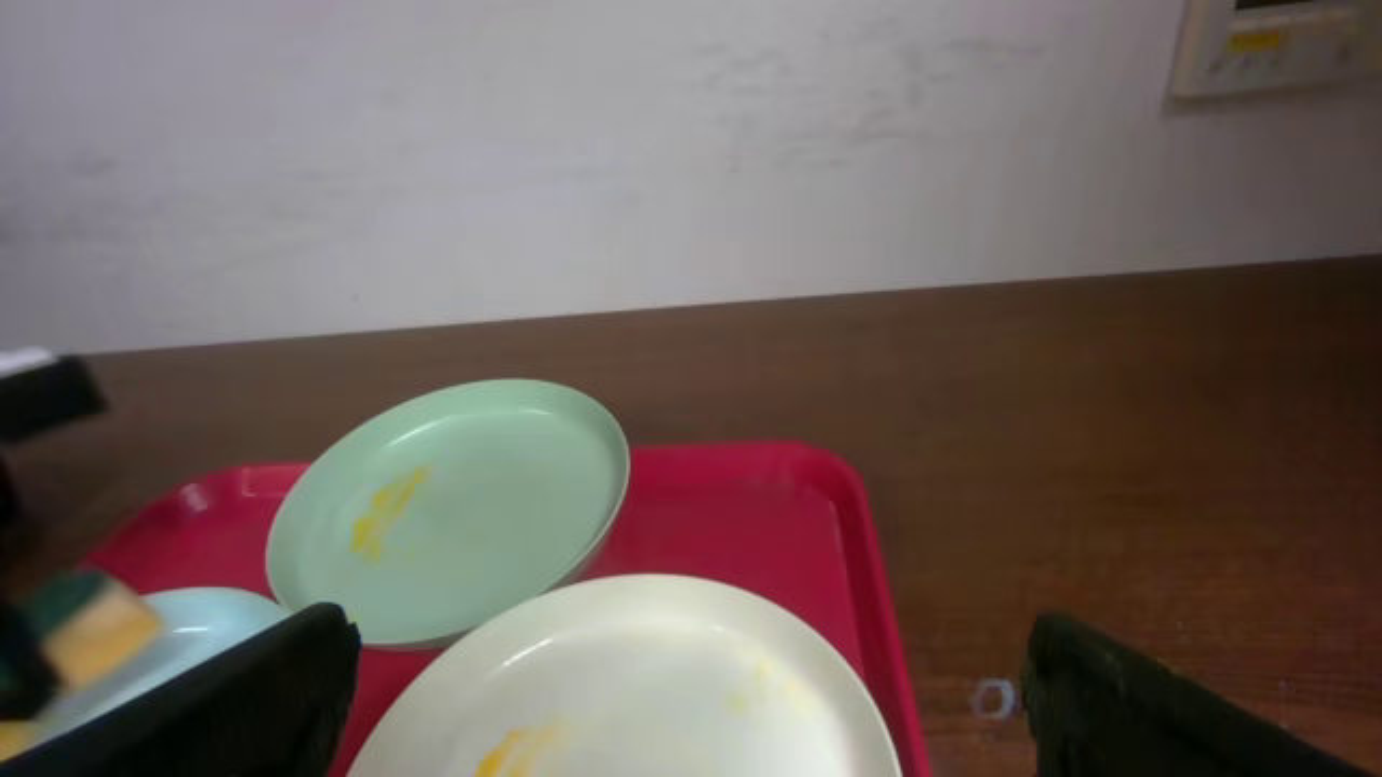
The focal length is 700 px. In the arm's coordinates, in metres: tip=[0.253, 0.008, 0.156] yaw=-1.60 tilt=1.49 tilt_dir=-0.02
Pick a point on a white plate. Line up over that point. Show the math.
White plate: pixel (644, 676)
Going straight down, the gripper lands: below the picture
Error right in the picture ≈ -0.035 m
Error up in the picture ≈ 0.122 m
Picture right, in the arm's axes = (cos(yaw), sin(yaw)) = (cos(-1.60), sin(-1.60)) = (-0.029, -1.000)
Picture up, in the arm's axes = (-sin(yaw), cos(yaw)) = (1.000, -0.029)
Move = error right * picture right + error up * picture up = -0.035 * (-0.029, -1.000) + 0.122 * (1.000, -0.029) = (0.123, 0.031) m
Target = tip + move = (0.253, 0.008) + (0.123, 0.031) = (0.376, 0.039) m
Length of the move = sqrt(0.123^2 + 0.031^2) = 0.127 m
Lined up before moving (within 0.02 m)? 0.127 >= 0.02, so no
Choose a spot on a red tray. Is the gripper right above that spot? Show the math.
Red tray: pixel (746, 516)
Going straight down, the gripper lands: below the picture
Error right in the picture ≈ 0.012 m
Error up in the picture ≈ 0.223 m
Picture right, in the arm's axes = (cos(yaw), sin(yaw)) = (cos(-1.60), sin(-1.60)) = (-0.029, -1.000)
Picture up, in the arm's axes = (-sin(yaw), cos(yaw)) = (1.000, -0.029)
Move = error right * picture right + error up * picture up = 0.012 * (-0.029, -1.000) + 0.223 * (1.000, -0.029) = (0.223, -0.018) m
Target = tip + move = (0.253, 0.008) + (0.223, -0.018) = (0.476, -0.010) m
Length of the move = sqrt(0.223^2 + (-0.018)^2) = 0.224 m
Lined up (within 0.02 m)? 0.224 >= 0.02, so no
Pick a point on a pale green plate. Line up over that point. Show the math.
Pale green plate: pixel (448, 514)
Going straight down, the gripper lands: below the picture
Error right in the picture ≈ -0.152 m
Error up in the picture ≈ 0.238 m
Picture right, in the arm's axes = (cos(yaw), sin(yaw)) = (cos(-1.60), sin(-1.60)) = (-0.029, -1.000)
Picture up, in the arm's axes = (-sin(yaw), cos(yaw)) = (1.000, -0.029)
Move = error right * picture right + error up * picture up = -0.152 * (-0.029, -1.000) + 0.238 * (1.000, -0.029) = (0.242, 0.145) m
Target = tip + move = (0.253, 0.008) + (0.242, 0.145) = (0.495, 0.153) m
Length of the move = sqrt(0.242^2 + 0.145^2) = 0.282 m
Lined up before moving (within 0.02 m)? 0.282 >= 0.02, so no
